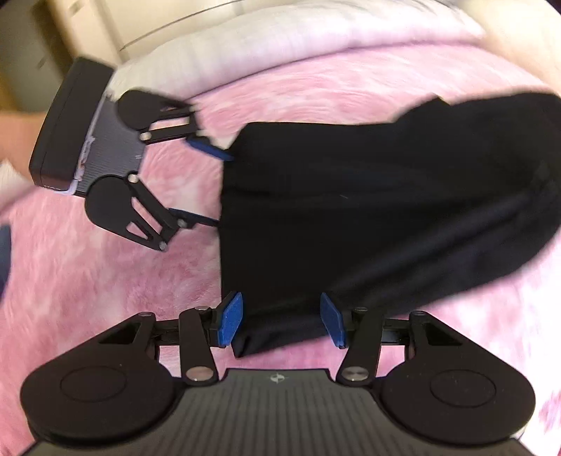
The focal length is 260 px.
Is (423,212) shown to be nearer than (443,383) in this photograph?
No

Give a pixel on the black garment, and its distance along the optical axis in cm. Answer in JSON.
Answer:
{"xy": [368, 210], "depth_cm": 21.0}

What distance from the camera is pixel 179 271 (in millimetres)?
241

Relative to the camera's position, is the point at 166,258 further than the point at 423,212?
Yes

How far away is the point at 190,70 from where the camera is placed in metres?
0.483

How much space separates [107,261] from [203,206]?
147 millimetres

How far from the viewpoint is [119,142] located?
0.147 metres

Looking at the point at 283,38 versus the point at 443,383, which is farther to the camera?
the point at 283,38

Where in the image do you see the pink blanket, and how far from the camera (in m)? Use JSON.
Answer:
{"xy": [105, 280], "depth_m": 0.261}

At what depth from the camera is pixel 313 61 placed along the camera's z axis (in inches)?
20.93

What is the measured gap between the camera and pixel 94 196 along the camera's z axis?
138 mm

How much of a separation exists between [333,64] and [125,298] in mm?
609

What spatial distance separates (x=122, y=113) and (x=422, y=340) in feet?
0.696

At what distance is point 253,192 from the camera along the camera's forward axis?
22.5 centimetres

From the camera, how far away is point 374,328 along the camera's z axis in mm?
76

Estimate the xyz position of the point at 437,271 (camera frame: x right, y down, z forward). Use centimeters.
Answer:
(11.8, 2.2, 17.4)

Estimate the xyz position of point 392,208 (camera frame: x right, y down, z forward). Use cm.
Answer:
(9.4, -2.9, 20.6)

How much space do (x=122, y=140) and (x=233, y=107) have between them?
35.9 cm

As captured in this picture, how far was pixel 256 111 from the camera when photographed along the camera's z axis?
0.417m
